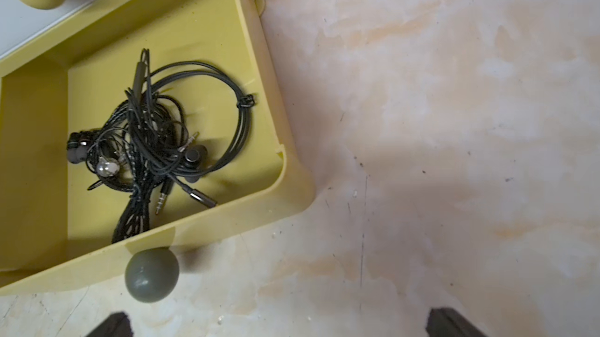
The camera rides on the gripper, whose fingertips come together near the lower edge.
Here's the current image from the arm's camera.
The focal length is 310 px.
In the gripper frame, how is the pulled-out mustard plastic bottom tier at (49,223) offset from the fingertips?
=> 6.8 in to the left, then 2.2 in down, then 4.9 in forward
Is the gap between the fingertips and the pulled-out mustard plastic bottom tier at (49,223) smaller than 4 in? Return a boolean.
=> False
